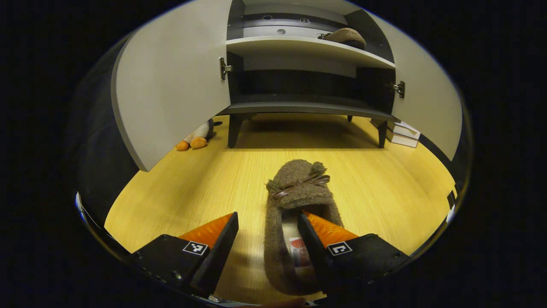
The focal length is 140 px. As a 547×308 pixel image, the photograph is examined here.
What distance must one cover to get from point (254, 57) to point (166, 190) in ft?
1.77

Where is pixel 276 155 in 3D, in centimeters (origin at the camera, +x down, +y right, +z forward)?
(-0.2, 1.0, 34.6)

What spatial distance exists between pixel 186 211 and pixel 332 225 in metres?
0.25

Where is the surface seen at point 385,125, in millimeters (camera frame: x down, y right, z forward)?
(-105, 340, 298)

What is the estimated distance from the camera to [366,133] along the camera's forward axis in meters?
0.44

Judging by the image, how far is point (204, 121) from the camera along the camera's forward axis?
7.73 inches

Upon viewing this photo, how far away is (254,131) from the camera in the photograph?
1.507 feet

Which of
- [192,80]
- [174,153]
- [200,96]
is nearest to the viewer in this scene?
[192,80]

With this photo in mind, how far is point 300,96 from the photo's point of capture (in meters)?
0.40

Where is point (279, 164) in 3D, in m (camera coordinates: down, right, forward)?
(0.019, 0.015, 0.318)

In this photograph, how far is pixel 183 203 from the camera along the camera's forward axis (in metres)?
0.22

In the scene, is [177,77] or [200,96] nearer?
[177,77]

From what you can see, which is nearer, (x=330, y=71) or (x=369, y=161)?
(x=369, y=161)

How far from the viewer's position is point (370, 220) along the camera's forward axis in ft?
0.55

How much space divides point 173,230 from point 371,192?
0.39 metres

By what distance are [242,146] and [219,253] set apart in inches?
13.28

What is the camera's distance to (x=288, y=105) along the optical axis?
28.1 centimetres

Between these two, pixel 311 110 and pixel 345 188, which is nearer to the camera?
pixel 345 188

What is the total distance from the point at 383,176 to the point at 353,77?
445 millimetres

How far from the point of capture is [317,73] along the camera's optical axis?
406 mm

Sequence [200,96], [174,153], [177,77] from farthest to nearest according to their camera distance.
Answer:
[174,153] → [200,96] → [177,77]

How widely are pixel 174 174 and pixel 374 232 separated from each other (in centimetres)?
46.0

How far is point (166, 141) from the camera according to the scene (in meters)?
0.12
